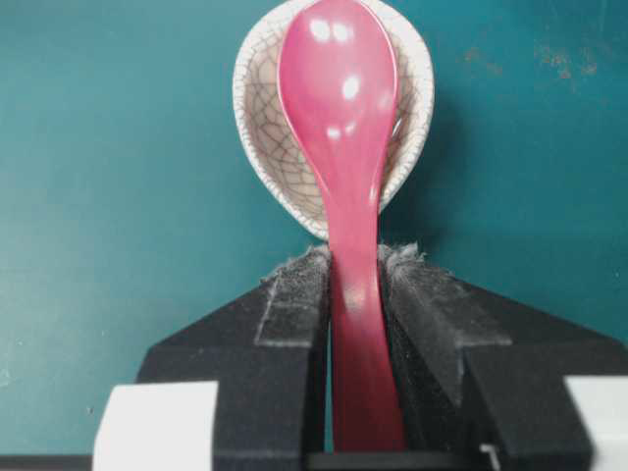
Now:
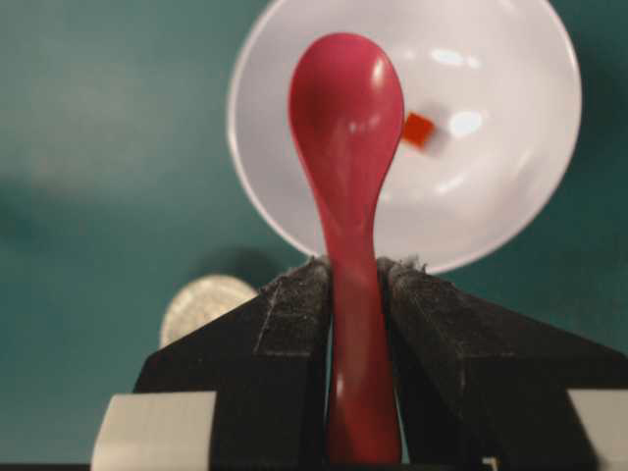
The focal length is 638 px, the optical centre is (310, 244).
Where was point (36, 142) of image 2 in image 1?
out of view
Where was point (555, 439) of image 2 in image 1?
on the gripper
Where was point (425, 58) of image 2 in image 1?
out of view
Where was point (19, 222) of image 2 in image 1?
out of view
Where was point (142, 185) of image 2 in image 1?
out of view
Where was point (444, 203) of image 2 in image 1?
out of view
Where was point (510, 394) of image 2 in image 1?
on the gripper
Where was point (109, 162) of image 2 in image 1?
out of view
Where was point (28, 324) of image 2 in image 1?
out of view
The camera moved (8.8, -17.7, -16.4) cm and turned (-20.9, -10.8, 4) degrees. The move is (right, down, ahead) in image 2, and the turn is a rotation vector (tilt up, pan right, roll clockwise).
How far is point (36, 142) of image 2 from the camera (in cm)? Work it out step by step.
Same point in image 1: out of view, so can't triangulate
Depth ≈ 40.1 cm
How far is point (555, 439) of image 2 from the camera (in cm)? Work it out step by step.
Same point in image 1: it moves with the camera, so can't triangulate
Depth ≈ 7.2 cm
